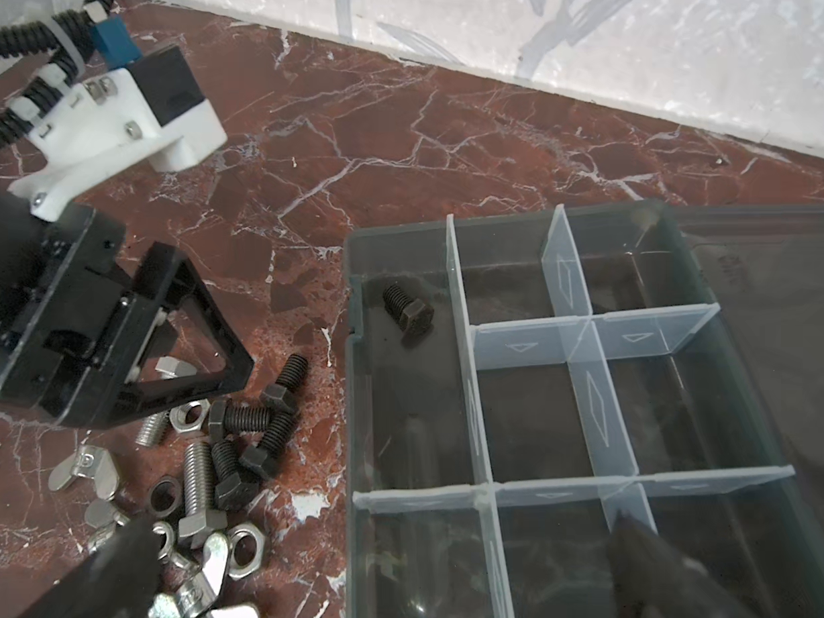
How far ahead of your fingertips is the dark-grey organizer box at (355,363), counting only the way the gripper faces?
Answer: 14 centimeters
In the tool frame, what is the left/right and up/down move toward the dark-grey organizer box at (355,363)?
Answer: left 1 centimeter, down 6 centimeters
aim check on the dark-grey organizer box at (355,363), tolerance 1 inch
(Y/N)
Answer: N
